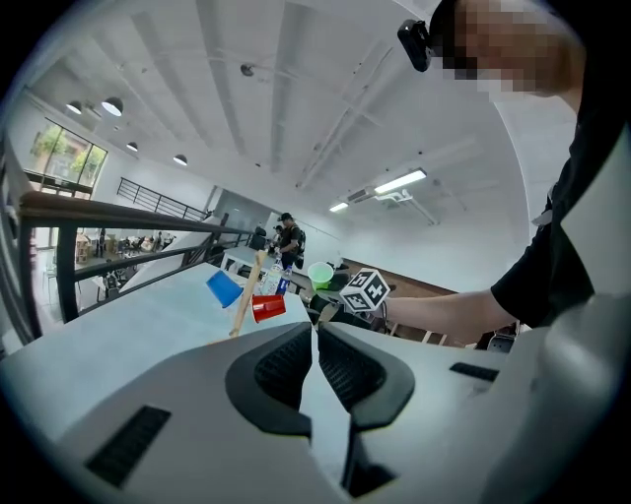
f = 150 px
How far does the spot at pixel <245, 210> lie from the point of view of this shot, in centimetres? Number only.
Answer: 548.7
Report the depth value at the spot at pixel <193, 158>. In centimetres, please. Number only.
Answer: 427.9
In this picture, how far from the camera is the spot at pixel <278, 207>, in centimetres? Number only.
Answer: 571.3
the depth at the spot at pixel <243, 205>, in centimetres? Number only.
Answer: 544.1
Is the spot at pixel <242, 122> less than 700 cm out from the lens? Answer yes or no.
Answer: Yes.
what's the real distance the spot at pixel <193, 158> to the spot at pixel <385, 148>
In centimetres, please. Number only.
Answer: 639.6
